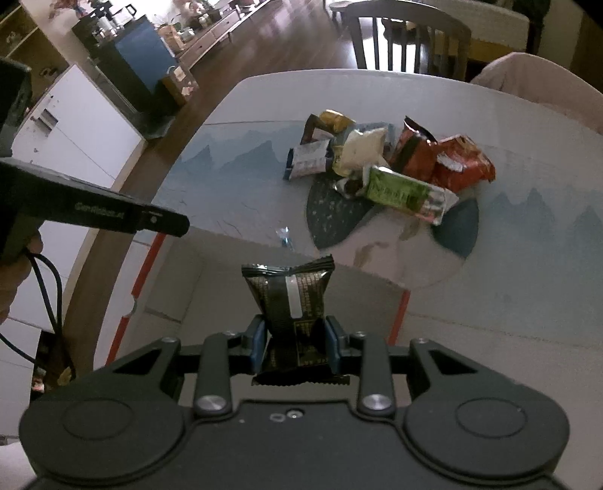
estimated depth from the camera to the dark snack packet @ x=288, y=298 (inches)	5.0
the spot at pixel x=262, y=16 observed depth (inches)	103.6
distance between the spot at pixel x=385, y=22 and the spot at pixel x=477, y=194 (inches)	84.2
